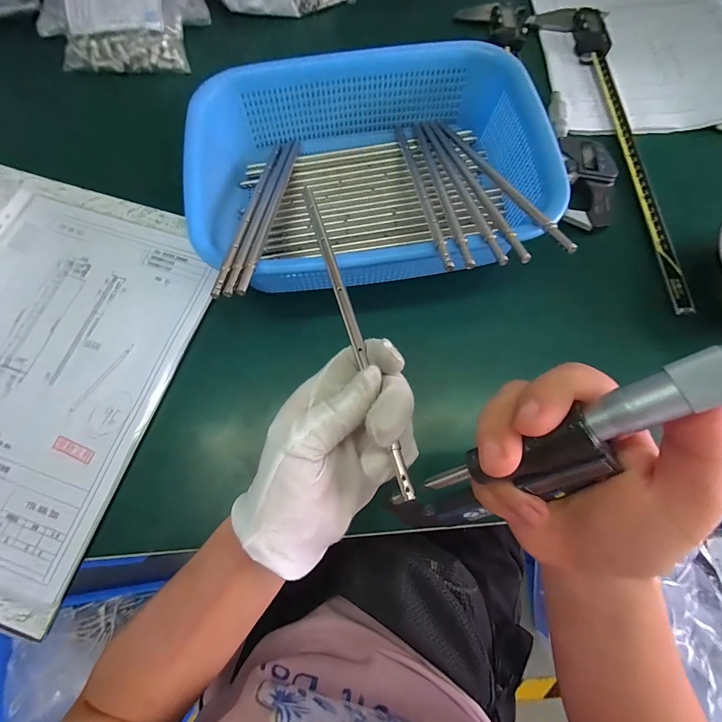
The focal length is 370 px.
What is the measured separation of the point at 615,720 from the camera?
8.49 inches

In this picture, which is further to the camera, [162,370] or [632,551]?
[162,370]

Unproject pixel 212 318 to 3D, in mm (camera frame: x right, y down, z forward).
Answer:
(-134, -38, 333)

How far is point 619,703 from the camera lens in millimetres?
211

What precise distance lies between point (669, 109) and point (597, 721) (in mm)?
527

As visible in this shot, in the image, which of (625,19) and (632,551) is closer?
(632,551)

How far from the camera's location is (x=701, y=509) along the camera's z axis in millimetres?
139

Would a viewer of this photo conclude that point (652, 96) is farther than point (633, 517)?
Yes

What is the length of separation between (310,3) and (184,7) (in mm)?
141

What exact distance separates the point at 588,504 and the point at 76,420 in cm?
35.4

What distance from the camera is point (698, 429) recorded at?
5.23 inches

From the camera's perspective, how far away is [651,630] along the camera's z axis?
0.608 feet

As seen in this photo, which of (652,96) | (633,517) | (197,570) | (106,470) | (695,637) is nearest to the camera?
(633,517)

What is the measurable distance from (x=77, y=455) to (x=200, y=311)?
0.146m

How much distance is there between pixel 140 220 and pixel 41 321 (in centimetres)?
12.5

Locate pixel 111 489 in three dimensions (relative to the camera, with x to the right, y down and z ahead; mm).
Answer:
(-191, 98, 282)

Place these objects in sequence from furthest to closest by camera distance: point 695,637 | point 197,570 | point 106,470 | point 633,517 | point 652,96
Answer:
point 695,637 → point 652,96 → point 106,470 → point 197,570 → point 633,517

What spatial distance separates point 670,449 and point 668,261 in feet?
0.857

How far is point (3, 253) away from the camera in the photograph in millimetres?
343

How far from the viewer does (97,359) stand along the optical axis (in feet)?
1.022

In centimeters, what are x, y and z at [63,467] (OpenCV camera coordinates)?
(-22.9, 8.2, 28.3)

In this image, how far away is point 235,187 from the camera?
360 millimetres

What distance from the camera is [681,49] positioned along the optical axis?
39.5 cm
